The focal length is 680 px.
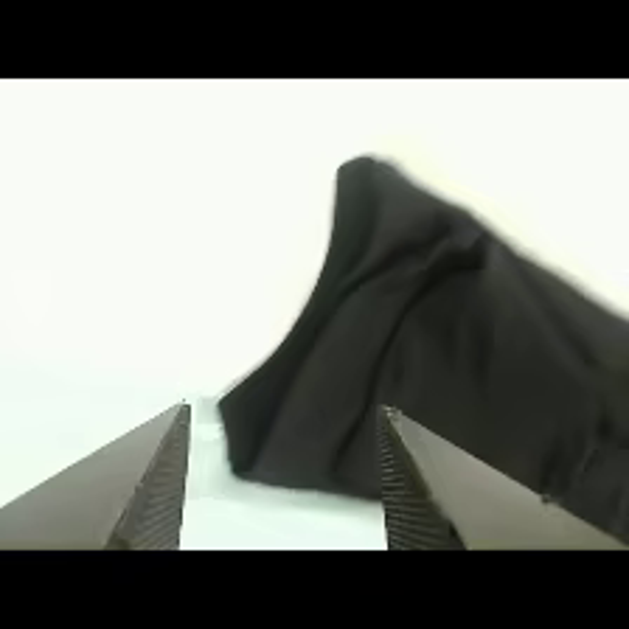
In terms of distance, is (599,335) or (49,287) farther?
(599,335)

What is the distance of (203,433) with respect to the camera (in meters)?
0.364

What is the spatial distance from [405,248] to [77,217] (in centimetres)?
17.9

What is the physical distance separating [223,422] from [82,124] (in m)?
0.167

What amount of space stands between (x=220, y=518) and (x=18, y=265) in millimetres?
176

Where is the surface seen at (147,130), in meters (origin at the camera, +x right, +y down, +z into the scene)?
(-0.068, -0.091, 0.316)

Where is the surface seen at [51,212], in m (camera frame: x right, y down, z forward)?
(-0.110, -0.052, 0.308)

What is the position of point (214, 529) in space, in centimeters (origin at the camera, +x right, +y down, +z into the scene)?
(-4.4, 11.5, 38.0)

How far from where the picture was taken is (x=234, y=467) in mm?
375

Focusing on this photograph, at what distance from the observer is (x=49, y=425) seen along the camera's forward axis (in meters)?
0.328

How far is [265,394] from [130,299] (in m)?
0.093

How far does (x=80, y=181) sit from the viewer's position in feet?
1.016

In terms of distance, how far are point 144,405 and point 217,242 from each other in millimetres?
92

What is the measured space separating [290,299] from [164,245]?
0.250 ft

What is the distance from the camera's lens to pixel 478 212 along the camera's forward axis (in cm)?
40.5

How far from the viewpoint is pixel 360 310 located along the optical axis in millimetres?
383

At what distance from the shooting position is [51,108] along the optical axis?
298 mm

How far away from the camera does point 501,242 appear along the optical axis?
1.354ft

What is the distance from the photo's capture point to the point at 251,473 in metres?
0.381
